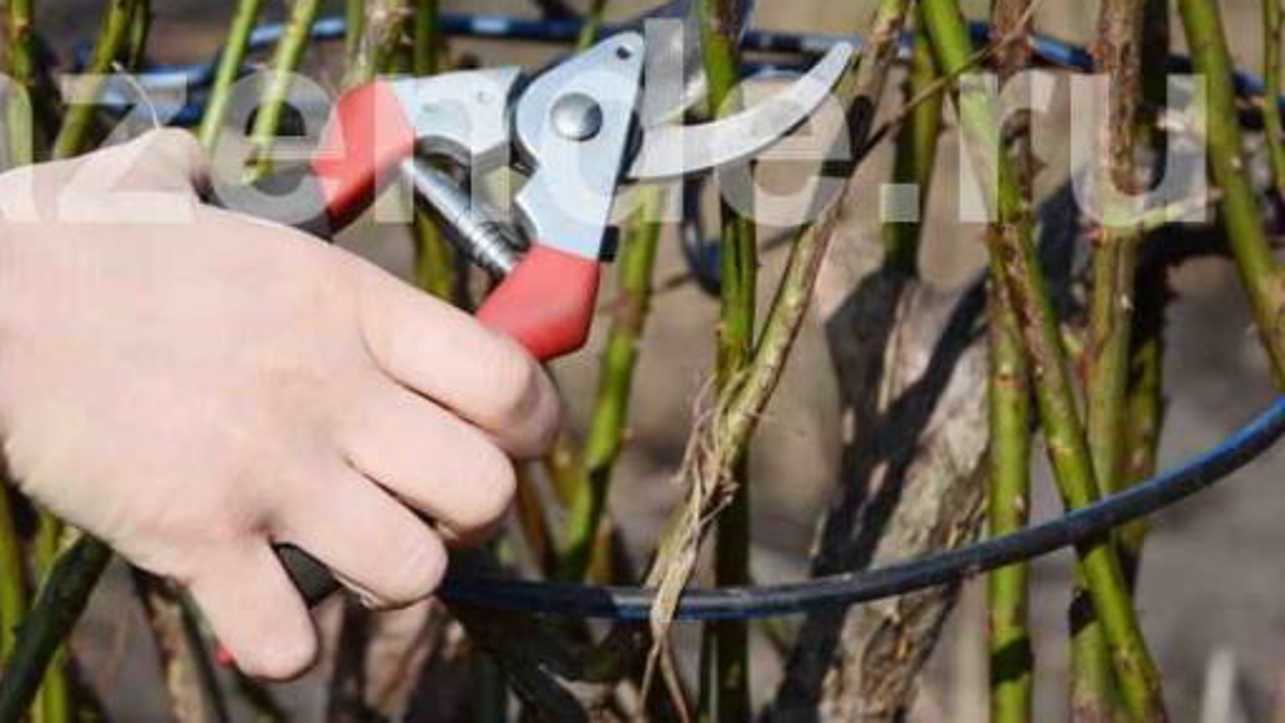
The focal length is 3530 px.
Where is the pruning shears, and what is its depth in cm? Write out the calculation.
Location: (553, 159)
Edges: (230, 205), (845, 44)
Size in the image = √((845 − 230)² + (205 − 44)²) = 636 px
True size ≈ 12.8 cm
Distance from the camera = focal length × true size / size in the image = 3530 × 12.8 / 636 = 71.0 cm
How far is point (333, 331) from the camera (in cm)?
63.7
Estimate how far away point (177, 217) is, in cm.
64.6
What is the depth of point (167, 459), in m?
0.628
